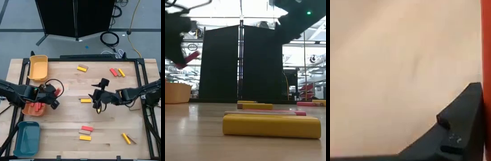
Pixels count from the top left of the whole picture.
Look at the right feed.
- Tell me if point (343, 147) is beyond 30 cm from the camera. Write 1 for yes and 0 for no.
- 0
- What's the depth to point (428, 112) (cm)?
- about 21.4 cm
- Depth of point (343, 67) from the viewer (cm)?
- about 23.1 cm
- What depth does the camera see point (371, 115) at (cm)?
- about 22.1 cm
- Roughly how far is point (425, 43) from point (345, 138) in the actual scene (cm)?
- about 8.6 cm
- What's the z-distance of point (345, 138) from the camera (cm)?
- about 22.2 cm
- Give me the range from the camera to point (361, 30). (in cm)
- about 23.3 cm
